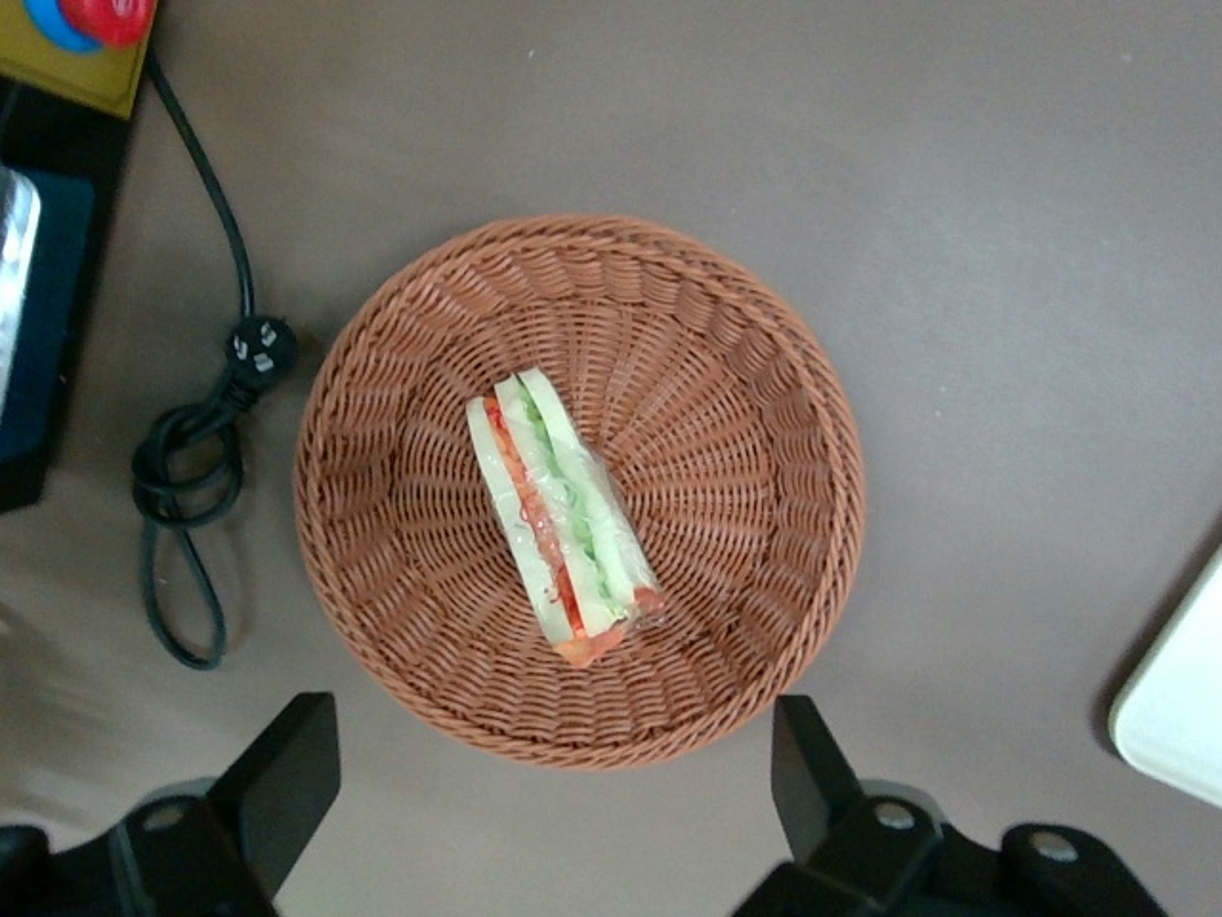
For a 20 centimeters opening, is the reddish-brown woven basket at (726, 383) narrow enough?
no
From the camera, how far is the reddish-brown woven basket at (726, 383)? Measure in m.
0.400 meters
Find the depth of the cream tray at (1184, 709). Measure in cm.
43.7 centimeters
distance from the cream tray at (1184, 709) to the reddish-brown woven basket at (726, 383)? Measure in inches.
13.3 inches
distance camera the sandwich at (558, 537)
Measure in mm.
335 millimeters
